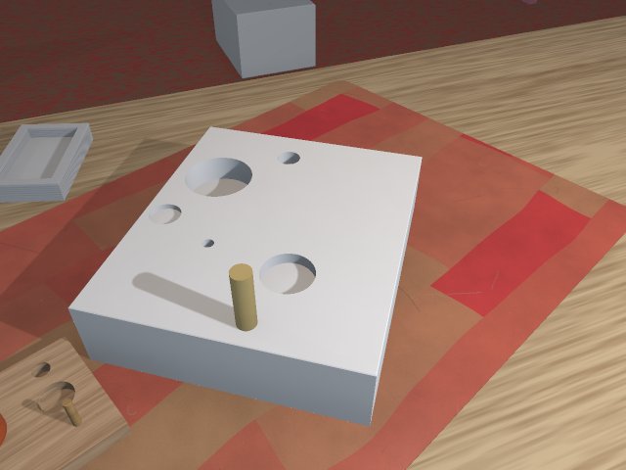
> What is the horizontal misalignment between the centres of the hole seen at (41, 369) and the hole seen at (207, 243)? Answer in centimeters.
11.9
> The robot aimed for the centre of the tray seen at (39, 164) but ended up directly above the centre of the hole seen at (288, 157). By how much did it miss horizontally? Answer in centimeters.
23.7
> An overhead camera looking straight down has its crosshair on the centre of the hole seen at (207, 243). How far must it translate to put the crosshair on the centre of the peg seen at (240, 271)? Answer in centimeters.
7.3
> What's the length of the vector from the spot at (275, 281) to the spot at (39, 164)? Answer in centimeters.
29.2
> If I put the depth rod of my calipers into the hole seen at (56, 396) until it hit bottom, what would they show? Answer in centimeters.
0.8
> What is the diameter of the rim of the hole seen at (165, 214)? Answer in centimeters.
2.2
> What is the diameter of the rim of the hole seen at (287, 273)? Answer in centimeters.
3.5
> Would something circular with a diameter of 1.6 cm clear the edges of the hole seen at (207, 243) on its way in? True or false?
false
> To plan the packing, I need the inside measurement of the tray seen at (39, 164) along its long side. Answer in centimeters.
8.4
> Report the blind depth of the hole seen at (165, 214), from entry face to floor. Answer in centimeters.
0.4
